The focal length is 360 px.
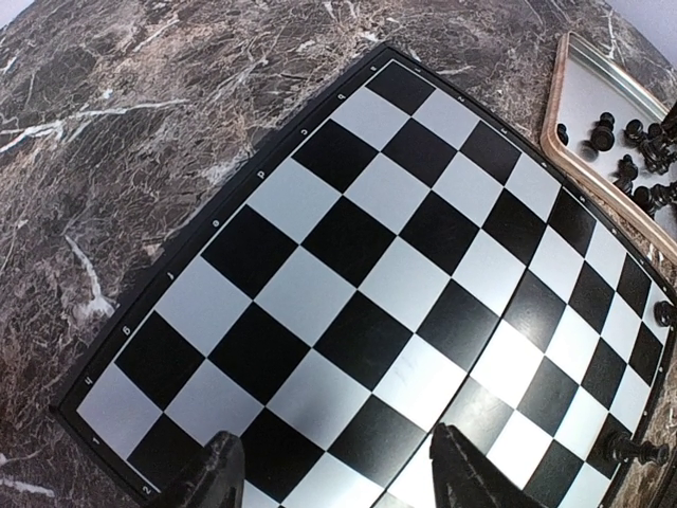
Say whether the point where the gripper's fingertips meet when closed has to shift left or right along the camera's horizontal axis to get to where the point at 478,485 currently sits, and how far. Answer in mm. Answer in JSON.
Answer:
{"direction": "right", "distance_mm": 27}

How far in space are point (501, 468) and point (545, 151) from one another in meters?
0.194

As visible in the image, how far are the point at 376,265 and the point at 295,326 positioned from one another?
0.044 meters

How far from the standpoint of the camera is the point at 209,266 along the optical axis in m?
0.153

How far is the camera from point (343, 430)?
139 mm

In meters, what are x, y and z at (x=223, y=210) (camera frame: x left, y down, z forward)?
(0.048, -0.021, 0.160)

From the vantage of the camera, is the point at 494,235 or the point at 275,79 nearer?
the point at 494,235

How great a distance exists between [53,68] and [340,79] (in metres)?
0.224

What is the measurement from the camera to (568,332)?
0.159 metres

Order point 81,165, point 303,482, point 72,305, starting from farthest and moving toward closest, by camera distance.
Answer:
point 81,165 > point 72,305 > point 303,482

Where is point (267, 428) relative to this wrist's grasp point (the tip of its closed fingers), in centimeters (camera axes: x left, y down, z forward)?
(2.8, 1.7, 4.4)

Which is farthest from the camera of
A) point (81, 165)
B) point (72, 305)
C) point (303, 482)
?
point (81, 165)

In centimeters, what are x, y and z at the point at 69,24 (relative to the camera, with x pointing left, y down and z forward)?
(22.4, -19.8, 21.1)

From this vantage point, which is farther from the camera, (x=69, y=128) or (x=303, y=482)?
(x=69, y=128)

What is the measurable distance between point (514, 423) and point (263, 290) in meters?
0.133

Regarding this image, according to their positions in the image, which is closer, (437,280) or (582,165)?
(437,280)

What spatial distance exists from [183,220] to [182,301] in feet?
0.156

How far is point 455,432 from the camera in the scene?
0.079 meters

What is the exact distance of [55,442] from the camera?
0.135 metres

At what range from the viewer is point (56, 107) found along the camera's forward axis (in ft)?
0.616

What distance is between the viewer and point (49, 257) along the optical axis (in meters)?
0.162

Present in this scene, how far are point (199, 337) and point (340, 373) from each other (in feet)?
0.200

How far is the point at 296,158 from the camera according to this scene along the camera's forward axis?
171 millimetres

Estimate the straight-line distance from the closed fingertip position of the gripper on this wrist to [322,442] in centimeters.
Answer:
5.0

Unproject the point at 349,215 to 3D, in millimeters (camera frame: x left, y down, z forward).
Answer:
(-9, -18, 165)

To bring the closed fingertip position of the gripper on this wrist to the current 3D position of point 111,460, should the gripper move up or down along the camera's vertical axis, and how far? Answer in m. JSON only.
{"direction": "down", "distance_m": 0.038}

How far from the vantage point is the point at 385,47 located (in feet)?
0.655
